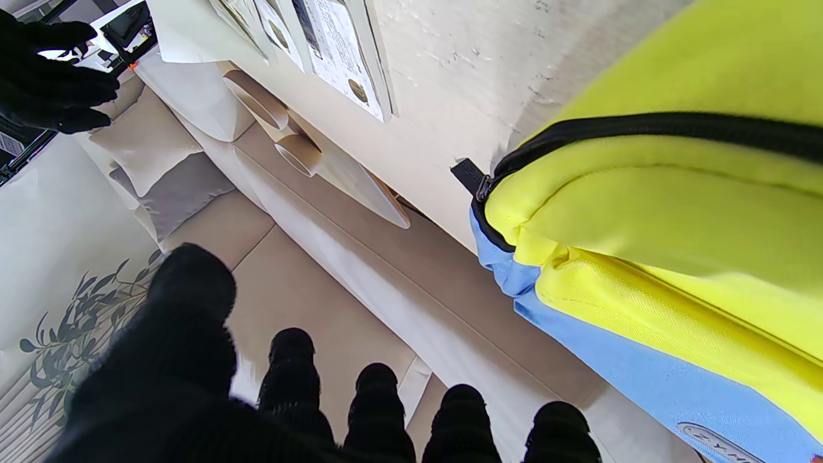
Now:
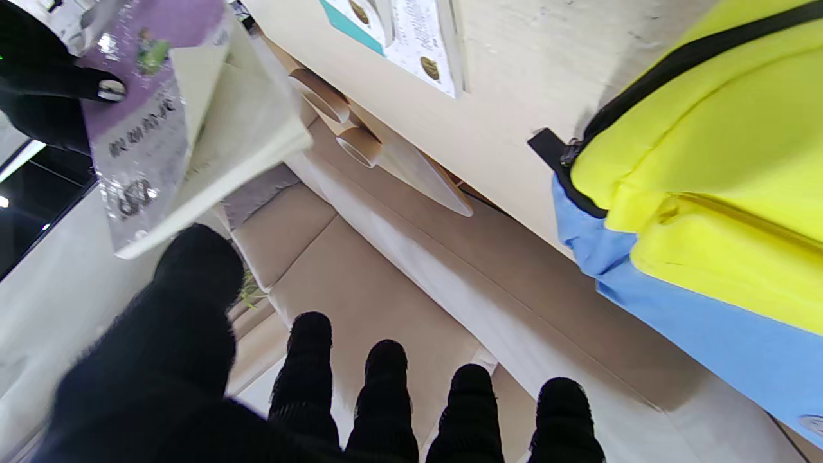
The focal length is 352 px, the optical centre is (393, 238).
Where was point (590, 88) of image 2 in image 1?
[501, 130]
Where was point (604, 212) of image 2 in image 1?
[512, 248]
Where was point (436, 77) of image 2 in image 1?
[364, 100]
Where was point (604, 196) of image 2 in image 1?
[510, 235]
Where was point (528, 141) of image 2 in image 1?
[452, 169]
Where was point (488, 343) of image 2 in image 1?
[424, 354]
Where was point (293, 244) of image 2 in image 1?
[227, 256]
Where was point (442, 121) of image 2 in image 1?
[375, 139]
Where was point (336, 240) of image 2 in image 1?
[274, 251]
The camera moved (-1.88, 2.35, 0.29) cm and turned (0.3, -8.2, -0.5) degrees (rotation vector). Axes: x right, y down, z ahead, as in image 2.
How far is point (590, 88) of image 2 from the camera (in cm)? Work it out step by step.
Same point in image 1: (501, 130)
Lens distortion: small
With the camera's turn undone = (501, 130) rotated by (-0.3, 8.2, 0.5) degrees = (560, 127)
Disparity in y = 127 − 88 = 39 px
Pixels from centre = 127 − 238 = -111 px
Depth = (focal length × move down − pixels from centre × move ahead) / disparity = (352 × 2.35 − (-111) × 0.29) / 39 = (827.2 − (-32.19)) / 39 = 859.39 / 39 = 22.0 cm
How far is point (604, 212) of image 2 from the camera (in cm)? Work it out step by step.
Same point in image 1: (512, 248)
Lens distortion: small
With the camera's turn undone = (512, 248) rotated by (-0.3, 8.2, 0.5) degrees = (571, 252)
Disparity in y = 252 − 212 = 40 px
Pixels from centre = 252 − 238 = 14 px
Depth = (focal length × move down − pixels from centre × move ahead) / disparity = (352 × 2.35 − 14 × 0.29) / 40 = (827.2 − 4.06) / 40 = 823.14 / 40 = 20.6 cm
